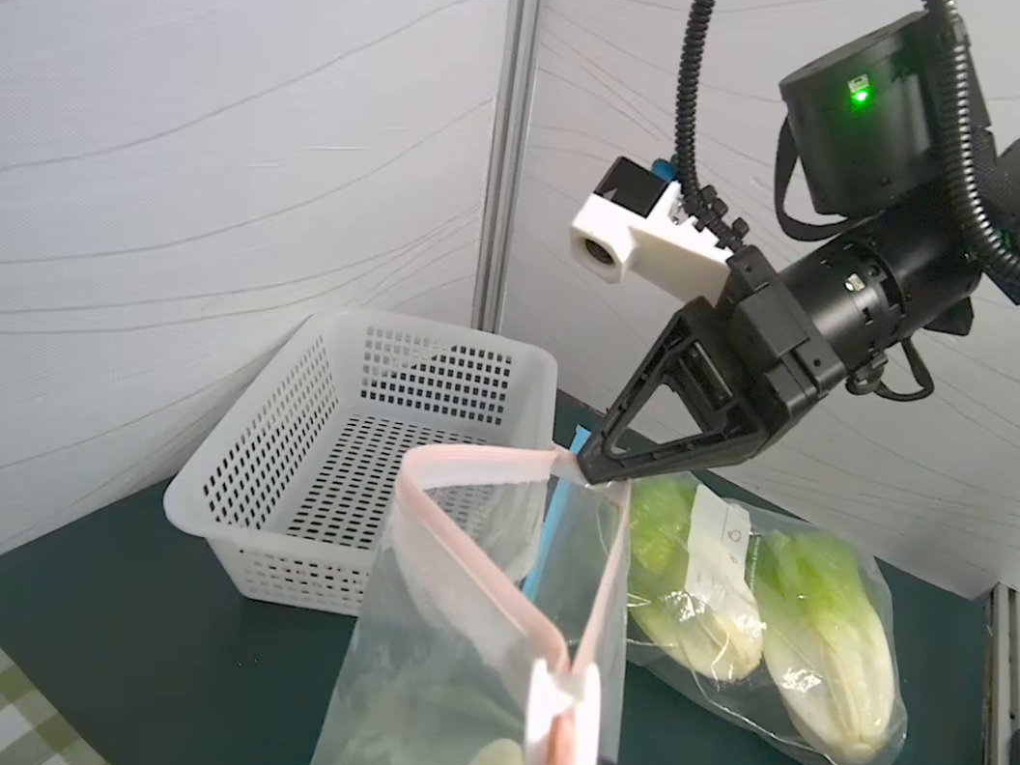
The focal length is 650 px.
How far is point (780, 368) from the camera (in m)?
0.26
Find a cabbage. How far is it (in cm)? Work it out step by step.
Pixel: (822, 647)
Opposite edges: (767, 664), (883, 626)
Size in the image = √((883 - 767)² + (664 - 626)²) = 122 px
Real size ≈ 9.7 cm
Distance from the camera = focal length × real size / size in the image = 650 × 9.7 / 122 = 51.7 cm
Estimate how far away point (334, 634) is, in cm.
50.7
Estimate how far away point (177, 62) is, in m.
0.48
